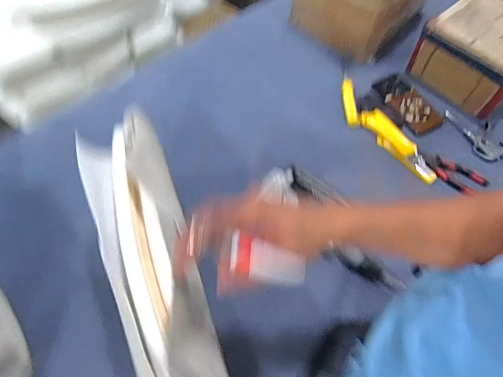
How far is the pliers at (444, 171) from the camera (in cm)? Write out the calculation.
Edges: (411, 157), (486, 187)
Physical size parallel to the image plane ≈ 15.7 cm
Apparent size = √((486 - 411)² + (187 - 157)²) = 81 px
Focal length ≈ 360 px
Depth = focal length · physical size / apparent size = 360 · 15.7 / 81 = 69.8 cm
